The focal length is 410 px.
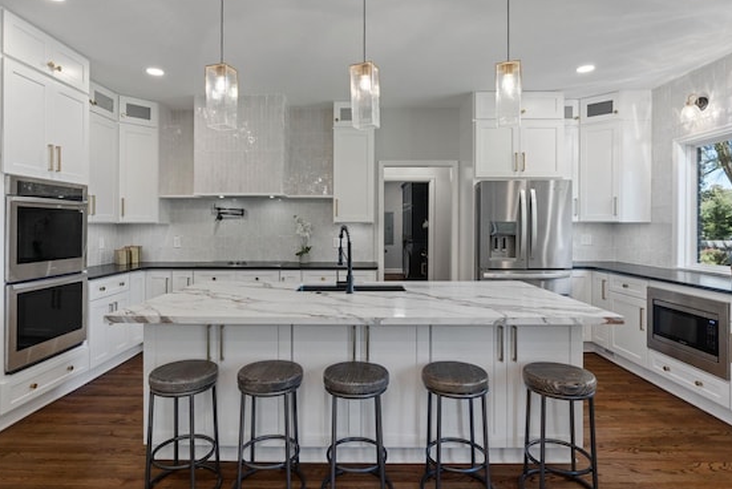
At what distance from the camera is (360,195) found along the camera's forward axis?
4.52 metres

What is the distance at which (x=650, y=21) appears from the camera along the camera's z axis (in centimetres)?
280

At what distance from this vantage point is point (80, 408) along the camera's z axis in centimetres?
299

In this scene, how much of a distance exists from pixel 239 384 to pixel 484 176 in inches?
125

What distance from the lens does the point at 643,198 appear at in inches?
165

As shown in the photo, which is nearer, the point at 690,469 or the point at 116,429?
the point at 690,469

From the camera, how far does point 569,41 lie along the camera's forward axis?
122 inches

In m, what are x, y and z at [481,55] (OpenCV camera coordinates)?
(0.93, -1.53, 3.32)

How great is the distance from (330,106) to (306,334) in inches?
127

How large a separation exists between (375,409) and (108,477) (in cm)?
145

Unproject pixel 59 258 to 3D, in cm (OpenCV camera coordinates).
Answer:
(-223, 10, 298)

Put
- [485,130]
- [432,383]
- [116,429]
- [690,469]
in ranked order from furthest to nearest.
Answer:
1. [485,130]
2. [116,429]
3. [690,469]
4. [432,383]

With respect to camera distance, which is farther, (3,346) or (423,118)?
(423,118)

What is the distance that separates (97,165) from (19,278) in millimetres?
1676

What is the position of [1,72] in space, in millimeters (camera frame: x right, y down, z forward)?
(-2263, -1070, 2546)

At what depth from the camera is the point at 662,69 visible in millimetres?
3622

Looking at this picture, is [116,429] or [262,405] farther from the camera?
[116,429]

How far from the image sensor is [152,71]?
362 cm

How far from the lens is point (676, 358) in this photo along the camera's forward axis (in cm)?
317

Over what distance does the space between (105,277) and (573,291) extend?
14.6ft

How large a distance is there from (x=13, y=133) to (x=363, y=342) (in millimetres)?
2595

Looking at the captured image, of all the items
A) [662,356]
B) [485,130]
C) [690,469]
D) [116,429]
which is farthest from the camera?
[485,130]

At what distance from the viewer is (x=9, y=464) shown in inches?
89.6
